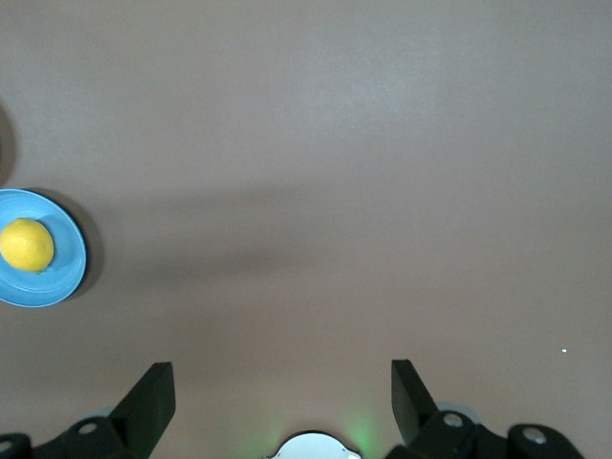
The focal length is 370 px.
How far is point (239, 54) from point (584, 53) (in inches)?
19.73

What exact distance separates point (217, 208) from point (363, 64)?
12.27 inches

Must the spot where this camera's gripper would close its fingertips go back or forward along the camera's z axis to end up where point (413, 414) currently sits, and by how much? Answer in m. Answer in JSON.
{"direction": "back", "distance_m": 0.046}

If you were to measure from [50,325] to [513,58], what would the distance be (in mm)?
870

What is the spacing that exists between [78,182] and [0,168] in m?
0.122

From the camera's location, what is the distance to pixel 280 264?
2.019ft

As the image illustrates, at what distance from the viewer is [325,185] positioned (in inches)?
22.92

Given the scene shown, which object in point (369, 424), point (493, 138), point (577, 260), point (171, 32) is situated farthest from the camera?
point (369, 424)

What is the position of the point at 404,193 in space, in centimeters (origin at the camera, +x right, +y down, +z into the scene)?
(15.3, -5.9, 58.5)

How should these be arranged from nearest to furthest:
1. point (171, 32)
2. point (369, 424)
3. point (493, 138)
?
point (171, 32), point (493, 138), point (369, 424)

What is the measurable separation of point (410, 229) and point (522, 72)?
0.283 metres

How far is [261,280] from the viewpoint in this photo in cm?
62.3

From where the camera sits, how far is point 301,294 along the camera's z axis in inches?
24.75

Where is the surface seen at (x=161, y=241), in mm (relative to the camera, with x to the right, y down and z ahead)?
(-242, 17, 606)

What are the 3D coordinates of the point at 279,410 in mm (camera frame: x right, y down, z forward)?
(-54, 336, 688)

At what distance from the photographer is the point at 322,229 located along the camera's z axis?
23.65 inches

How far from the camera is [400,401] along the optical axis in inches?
5.31

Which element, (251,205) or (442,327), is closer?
(251,205)

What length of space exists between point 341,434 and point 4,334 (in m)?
0.638

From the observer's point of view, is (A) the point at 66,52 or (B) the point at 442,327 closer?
(A) the point at 66,52

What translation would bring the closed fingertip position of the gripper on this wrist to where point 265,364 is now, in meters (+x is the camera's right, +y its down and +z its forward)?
(-0.067, 0.181, 0.499)

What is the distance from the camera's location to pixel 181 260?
2.015ft

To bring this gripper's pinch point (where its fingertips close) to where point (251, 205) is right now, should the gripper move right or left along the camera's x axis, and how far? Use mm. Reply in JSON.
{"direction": "left", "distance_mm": 79}

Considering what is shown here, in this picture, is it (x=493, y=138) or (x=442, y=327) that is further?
(x=442, y=327)

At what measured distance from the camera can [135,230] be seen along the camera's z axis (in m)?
0.601

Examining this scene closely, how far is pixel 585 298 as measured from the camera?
2.067 ft

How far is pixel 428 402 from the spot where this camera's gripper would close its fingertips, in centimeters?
6.9
